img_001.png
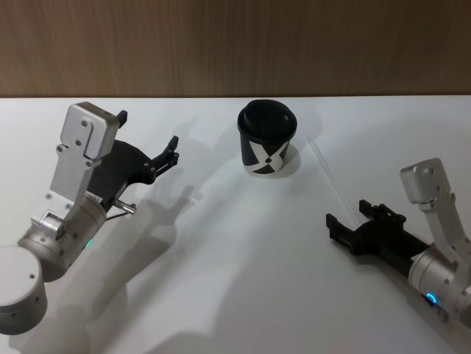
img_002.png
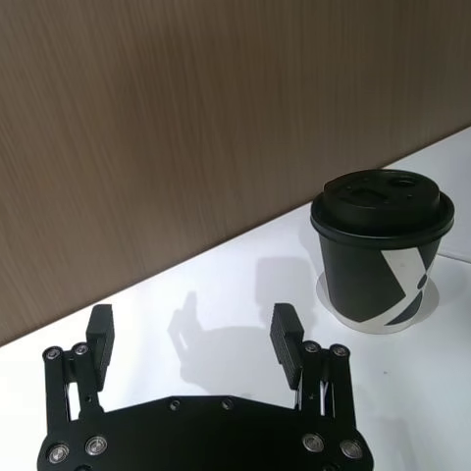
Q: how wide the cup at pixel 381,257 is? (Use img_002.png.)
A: 8.1 cm
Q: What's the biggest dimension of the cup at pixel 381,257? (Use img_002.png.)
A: 11.8 cm
